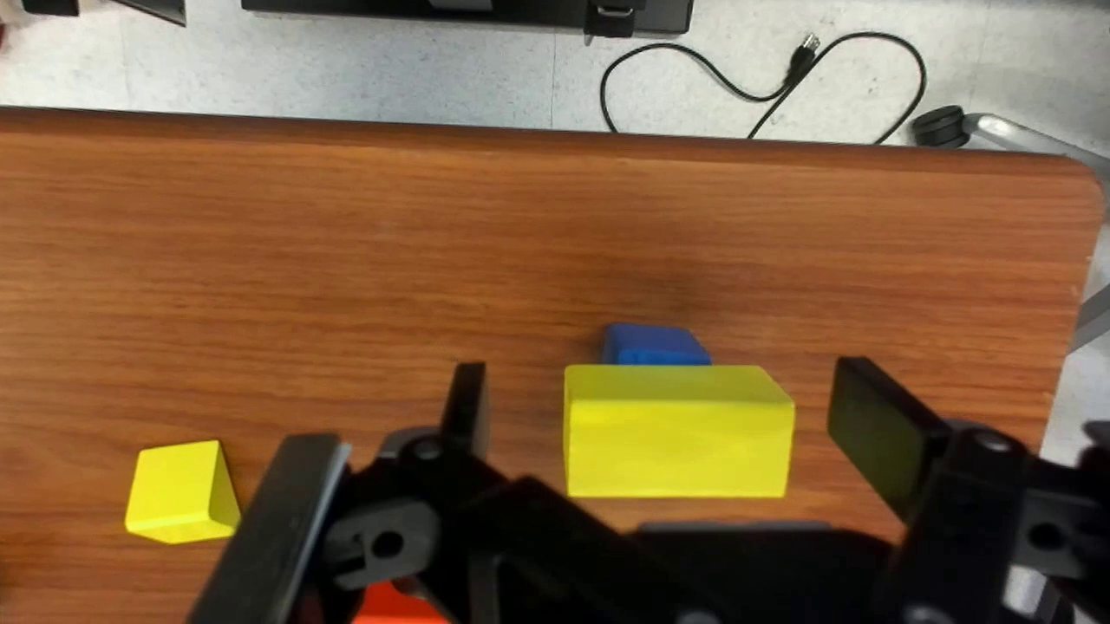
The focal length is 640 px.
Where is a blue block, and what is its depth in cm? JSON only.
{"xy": [655, 345], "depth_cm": 20.4}
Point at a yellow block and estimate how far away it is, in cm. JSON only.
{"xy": [676, 446], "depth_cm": 15.6}
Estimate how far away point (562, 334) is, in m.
0.23
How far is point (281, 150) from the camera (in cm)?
21.0
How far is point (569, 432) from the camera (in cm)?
15.8
